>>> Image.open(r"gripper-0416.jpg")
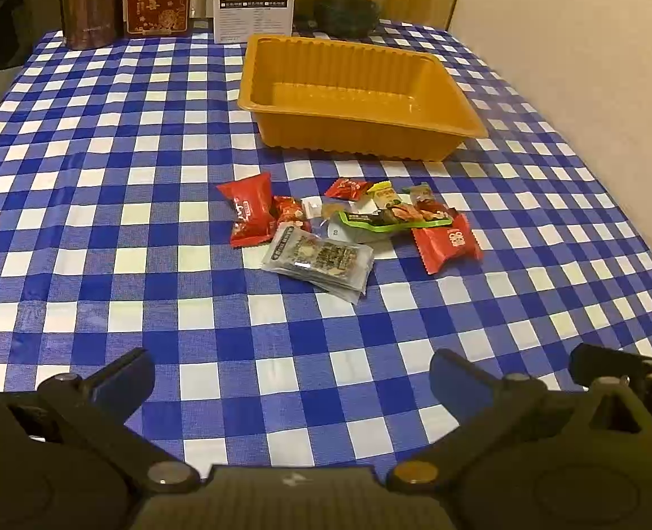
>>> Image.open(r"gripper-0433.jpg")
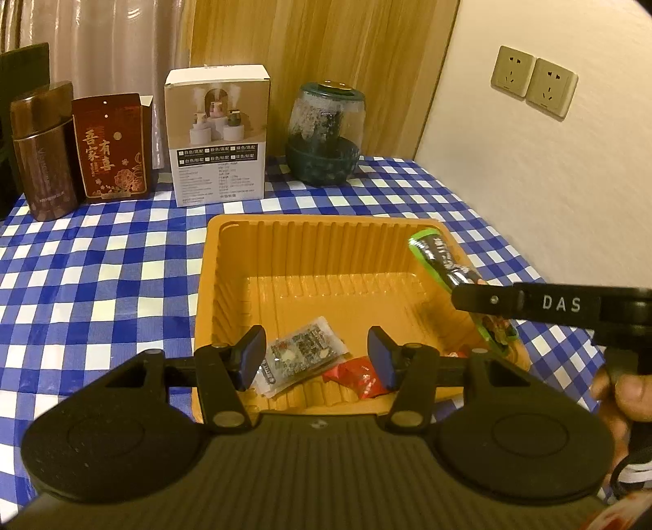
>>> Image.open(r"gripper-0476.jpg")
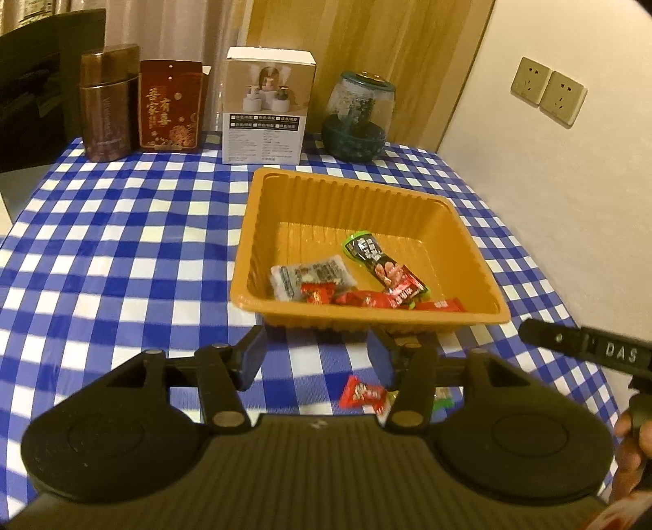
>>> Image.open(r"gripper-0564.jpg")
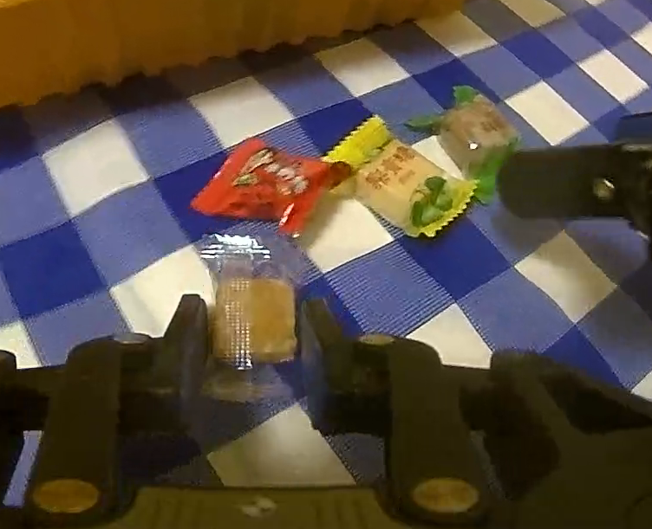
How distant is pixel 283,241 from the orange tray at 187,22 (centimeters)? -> 8.1
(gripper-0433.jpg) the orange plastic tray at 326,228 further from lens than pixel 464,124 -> nope
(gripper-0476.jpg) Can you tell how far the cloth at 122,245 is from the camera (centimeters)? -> 30.5
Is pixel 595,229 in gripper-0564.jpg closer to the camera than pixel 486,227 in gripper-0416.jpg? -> yep
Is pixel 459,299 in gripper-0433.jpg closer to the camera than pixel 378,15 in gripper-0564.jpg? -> yep
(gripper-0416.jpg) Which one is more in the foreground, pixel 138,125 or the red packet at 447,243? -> red packet at 447,243
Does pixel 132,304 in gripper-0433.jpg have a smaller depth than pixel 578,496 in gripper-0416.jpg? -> nope
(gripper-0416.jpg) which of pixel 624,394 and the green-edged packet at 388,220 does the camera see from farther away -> green-edged packet at 388,220
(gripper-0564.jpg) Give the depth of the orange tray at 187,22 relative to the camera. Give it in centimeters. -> 19.8
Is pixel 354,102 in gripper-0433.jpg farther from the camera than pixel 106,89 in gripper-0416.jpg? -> nope
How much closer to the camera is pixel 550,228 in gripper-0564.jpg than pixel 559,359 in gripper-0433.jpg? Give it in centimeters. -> 7.9
